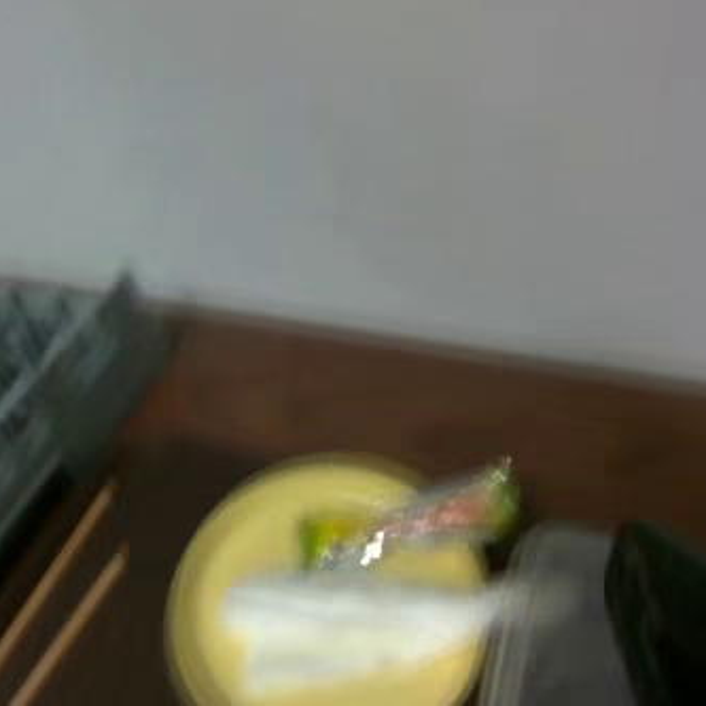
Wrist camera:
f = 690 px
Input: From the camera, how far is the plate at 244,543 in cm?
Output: 45.5
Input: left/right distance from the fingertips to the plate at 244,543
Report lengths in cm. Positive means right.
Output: -1.1
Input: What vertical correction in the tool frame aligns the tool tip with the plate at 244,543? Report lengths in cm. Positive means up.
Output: -25.2
